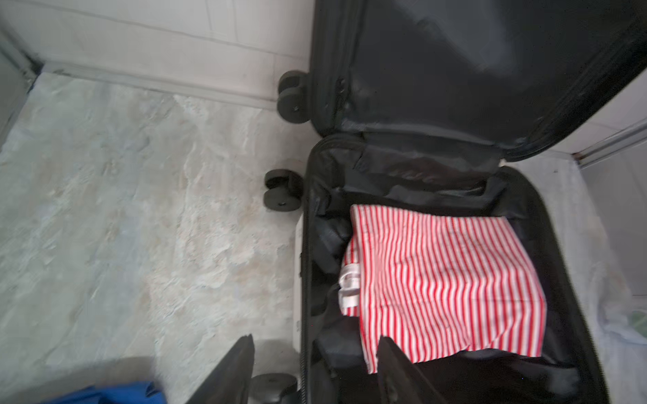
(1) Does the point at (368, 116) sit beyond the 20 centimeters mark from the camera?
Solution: yes
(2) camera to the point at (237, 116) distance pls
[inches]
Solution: 16.4 inches
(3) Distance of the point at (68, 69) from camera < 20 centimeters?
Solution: no
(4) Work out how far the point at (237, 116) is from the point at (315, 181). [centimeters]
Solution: 22.7 centimeters
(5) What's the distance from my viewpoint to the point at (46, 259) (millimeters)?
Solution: 269 millimeters
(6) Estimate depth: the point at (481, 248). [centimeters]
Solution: 33.9 centimeters
